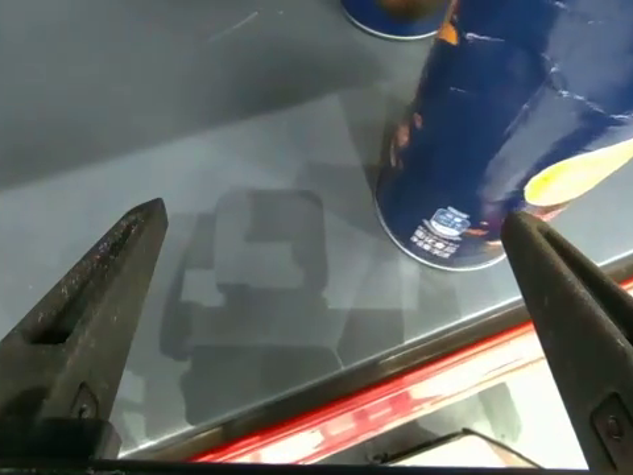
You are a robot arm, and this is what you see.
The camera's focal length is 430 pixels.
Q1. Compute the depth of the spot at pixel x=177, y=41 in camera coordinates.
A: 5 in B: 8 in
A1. B: 8 in

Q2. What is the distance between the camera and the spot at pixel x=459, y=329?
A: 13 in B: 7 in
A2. B: 7 in

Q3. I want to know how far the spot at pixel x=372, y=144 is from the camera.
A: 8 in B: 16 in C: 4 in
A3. A: 8 in

